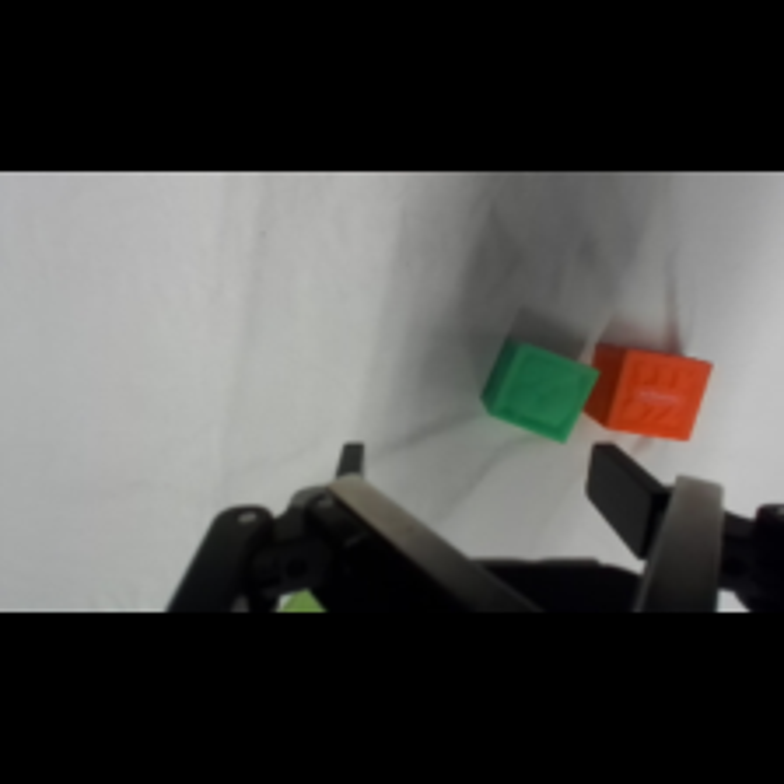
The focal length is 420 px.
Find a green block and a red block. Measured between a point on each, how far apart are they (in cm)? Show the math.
Green block: at (544, 393), depth: about 30.5 cm
Red block: at (642, 393), depth: about 28.8 cm
Difference in the image plane: about 6.1 cm
Depth difference = 30.5 - 28.8 = 1.7 cm
Straight-line distance = sqrt(difference in the image plane^2 + depth difference^2) = sqrt(6.1^2 + 1.7^2) = 6.3 cm
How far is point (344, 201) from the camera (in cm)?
32.1
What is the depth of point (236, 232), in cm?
33.1
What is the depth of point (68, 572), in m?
0.41
